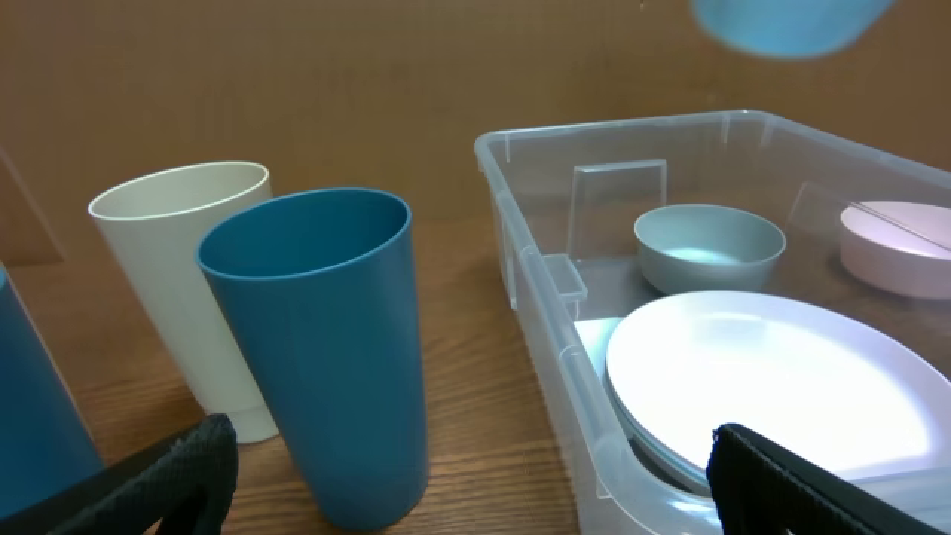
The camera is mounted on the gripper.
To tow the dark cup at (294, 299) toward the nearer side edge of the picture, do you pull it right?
no
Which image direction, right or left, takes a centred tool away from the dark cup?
right
